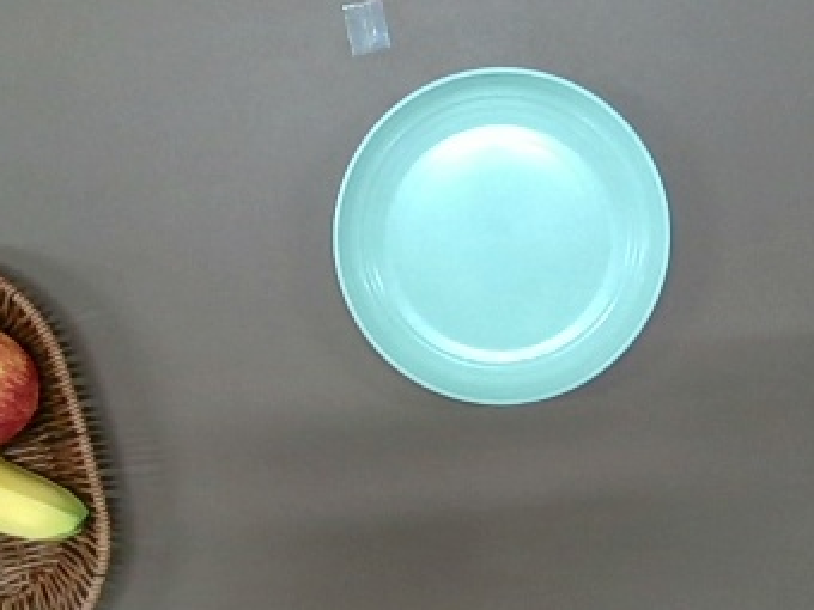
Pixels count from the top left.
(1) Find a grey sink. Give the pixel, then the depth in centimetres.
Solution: grey sink not found
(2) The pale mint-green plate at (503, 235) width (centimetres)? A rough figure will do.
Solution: 20
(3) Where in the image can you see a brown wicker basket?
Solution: (53, 429)
